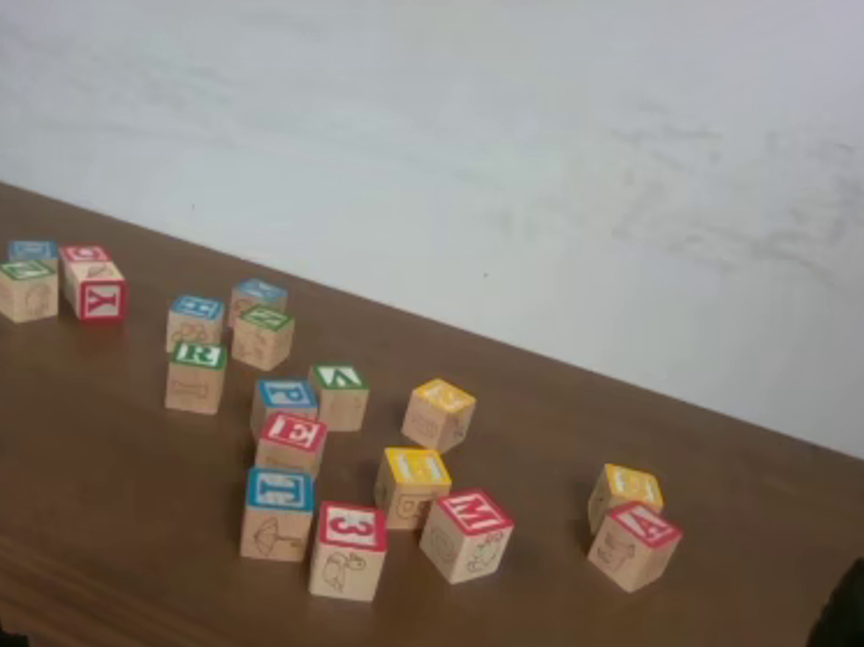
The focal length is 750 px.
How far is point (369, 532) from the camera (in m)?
0.337
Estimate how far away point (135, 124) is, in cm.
64.9
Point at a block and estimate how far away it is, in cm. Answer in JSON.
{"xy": [350, 541], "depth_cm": 33.0}
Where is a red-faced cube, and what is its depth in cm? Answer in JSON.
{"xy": [469, 527], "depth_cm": 35.6}
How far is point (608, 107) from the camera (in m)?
0.539
